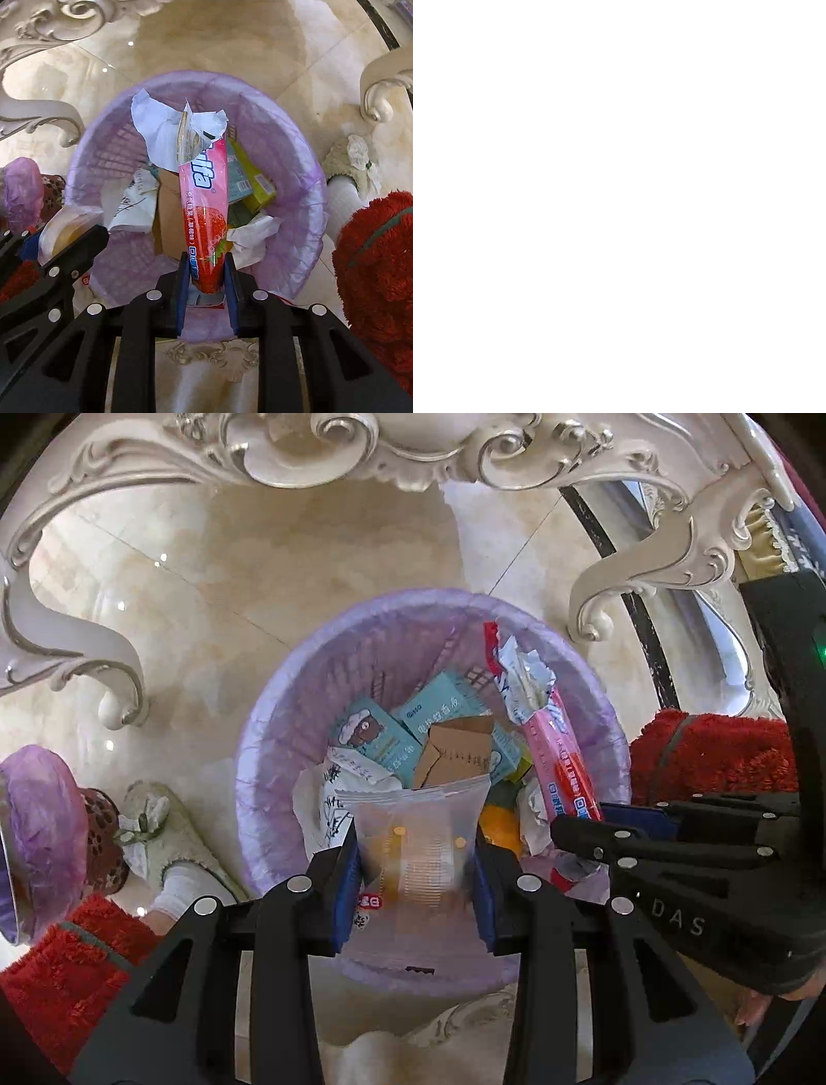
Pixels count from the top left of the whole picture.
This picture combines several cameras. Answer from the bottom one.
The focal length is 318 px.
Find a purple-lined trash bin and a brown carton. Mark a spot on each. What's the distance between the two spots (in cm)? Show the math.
Purple-lined trash bin: pixel (269, 744), depth ≈ 15.5 cm
Brown carton: pixel (457, 746), depth ≈ 17.5 cm
Gap in the image plane ≈ 10.0 cm
Depth gap = 17.5 - 15.5 = 2.0 cm
Straight-line distance = sqrt(gap in the image plane^2 + depth gap^2) = sqrt(10.0^2 + 2.0^2) = 10.2 cm
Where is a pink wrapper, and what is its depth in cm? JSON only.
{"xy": [561, 755], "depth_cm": 14.5}
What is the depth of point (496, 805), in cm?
22.2
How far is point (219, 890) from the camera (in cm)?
29.3
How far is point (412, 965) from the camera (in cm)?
9.3
